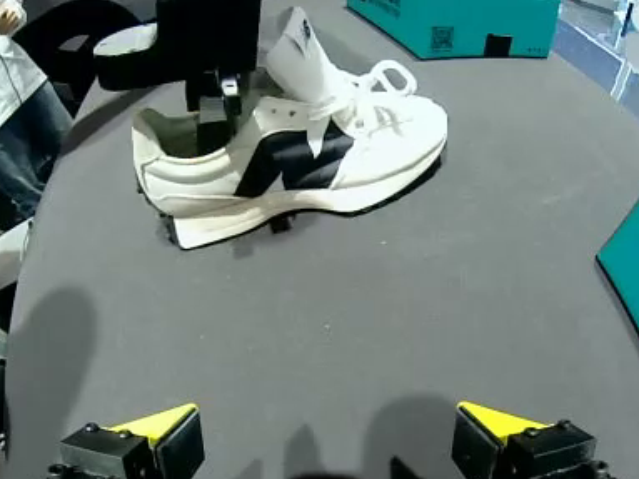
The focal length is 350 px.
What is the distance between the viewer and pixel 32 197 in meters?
0.965

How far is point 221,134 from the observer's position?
0.254 m

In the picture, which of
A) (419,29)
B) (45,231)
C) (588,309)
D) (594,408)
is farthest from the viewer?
(419,29)

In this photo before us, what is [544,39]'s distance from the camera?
0.489 m

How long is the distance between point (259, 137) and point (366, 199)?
0.356 feet

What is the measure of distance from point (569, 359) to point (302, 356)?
8.24 inches

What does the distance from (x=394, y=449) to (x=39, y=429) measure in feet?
1.022

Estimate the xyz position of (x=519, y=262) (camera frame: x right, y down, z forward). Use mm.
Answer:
(172, 16, 270)

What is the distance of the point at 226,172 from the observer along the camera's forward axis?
264 millimetres

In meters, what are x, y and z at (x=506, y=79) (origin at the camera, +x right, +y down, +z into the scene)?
(0.289, -0.263, 0.464)

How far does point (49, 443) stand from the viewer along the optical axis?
0.205 metres

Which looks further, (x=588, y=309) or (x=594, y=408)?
(x=588, y=309)

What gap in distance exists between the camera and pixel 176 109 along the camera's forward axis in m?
0.482

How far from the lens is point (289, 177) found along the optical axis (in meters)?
0.287

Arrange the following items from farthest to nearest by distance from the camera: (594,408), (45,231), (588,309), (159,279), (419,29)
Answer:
(419,29) → (45,231) → (159,279) → (588,309) → (594,408)

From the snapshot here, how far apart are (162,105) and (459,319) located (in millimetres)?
513

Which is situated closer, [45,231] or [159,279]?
[159,279]

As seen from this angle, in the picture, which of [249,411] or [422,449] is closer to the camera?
[422,449]

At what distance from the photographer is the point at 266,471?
0.194 m

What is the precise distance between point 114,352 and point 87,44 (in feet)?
8.686

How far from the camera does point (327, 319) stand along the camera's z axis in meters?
0.258

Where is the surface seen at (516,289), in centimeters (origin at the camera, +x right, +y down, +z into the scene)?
(16.0, 3.7, 25.5)

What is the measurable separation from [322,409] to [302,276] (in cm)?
10.8
